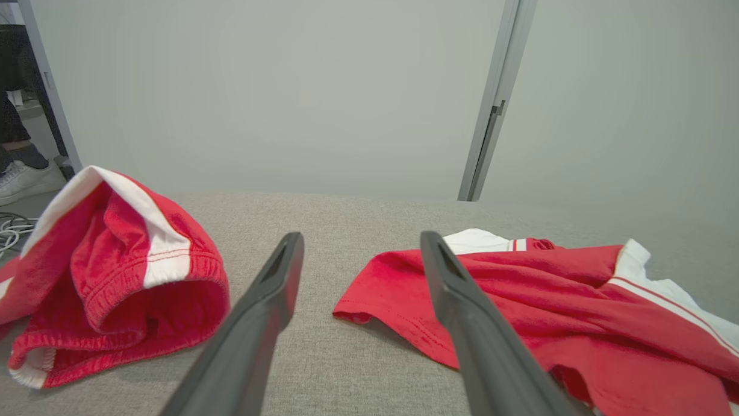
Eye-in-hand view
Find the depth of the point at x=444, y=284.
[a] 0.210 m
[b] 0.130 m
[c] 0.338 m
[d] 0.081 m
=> d
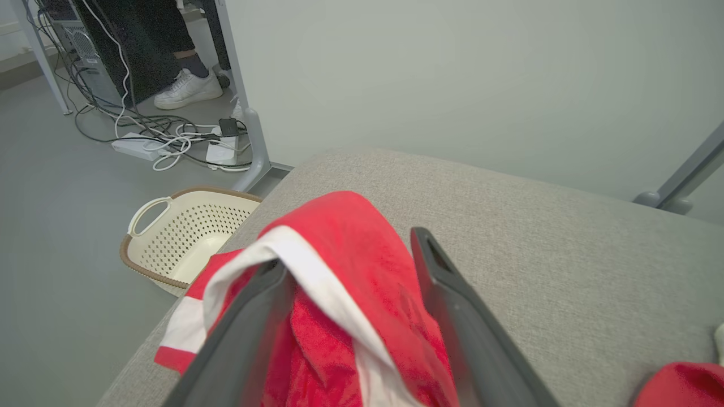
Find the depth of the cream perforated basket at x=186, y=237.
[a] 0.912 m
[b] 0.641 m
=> b
